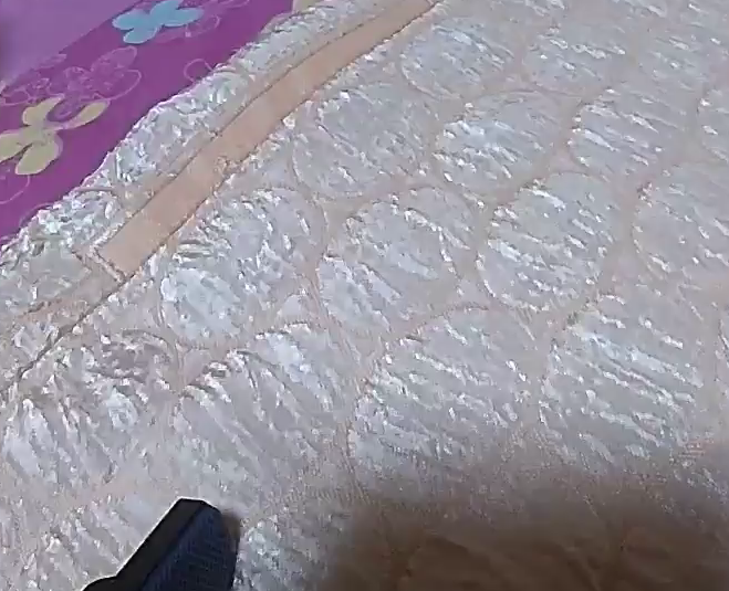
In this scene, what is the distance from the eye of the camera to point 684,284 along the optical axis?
0.439 ft

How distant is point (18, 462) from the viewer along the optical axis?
0.127 m

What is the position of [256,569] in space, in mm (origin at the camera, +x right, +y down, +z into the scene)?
(-21, 47, 112)

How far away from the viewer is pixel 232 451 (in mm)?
126

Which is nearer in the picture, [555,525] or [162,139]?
[555,525]

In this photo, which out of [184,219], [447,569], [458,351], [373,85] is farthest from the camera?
[373,85]

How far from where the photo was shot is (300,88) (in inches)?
7.32

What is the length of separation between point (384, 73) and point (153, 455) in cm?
12.3

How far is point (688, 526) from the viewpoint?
103 millimetres

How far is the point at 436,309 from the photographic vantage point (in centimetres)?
14.0

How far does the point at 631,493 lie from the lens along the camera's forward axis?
109 mm

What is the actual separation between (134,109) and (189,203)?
0.076 meters

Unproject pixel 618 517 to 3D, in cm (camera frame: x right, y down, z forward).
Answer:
(4.3, 3.9, 10.7)

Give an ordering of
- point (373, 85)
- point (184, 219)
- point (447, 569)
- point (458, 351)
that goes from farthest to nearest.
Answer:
point (373, 85), point (184, 219), point (458, 351), point (447, 569)

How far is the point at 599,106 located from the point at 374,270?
0.264 ft

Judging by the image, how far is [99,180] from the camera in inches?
6.66

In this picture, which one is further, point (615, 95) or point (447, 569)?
point (615, 95)

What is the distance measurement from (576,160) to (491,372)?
65mm

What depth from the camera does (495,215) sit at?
154 millimetres

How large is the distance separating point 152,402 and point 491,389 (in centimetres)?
6.9

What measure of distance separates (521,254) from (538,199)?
1.8cm

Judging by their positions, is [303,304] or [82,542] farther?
[303,304]

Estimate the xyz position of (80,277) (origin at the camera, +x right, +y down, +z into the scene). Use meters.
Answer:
(-0.069, -0.004, 0.153)
